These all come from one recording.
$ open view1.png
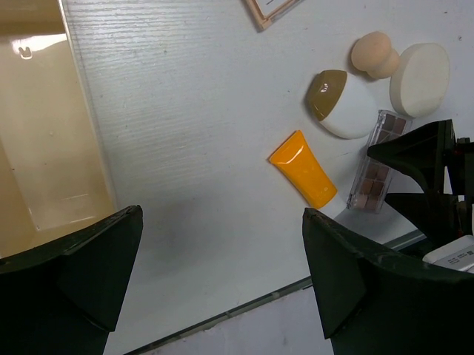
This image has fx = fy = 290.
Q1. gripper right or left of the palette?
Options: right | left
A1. left

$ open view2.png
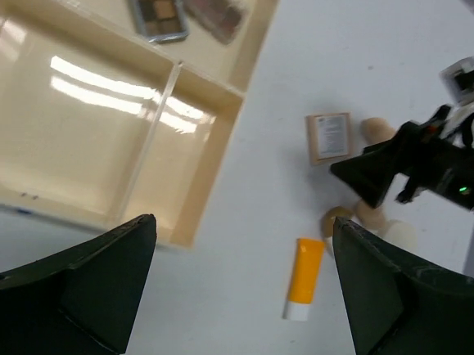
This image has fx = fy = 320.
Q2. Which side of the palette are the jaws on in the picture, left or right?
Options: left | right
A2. right

